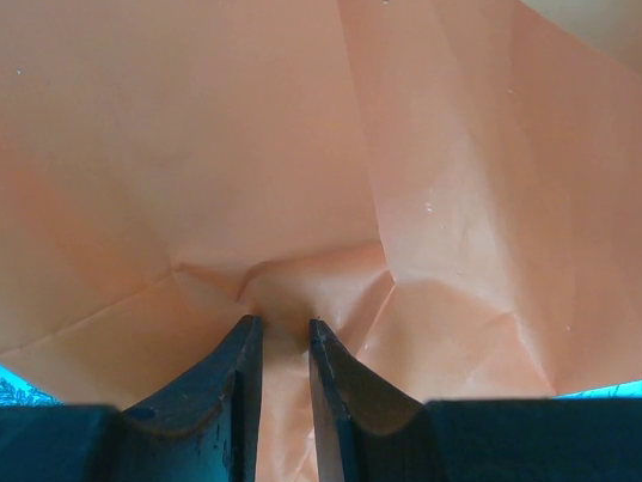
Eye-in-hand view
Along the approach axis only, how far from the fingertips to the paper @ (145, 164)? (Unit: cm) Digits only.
2.2

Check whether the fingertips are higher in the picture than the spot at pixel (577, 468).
yes

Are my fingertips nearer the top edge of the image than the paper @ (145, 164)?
no

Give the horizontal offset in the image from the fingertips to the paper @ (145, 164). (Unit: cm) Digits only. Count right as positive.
-3.9

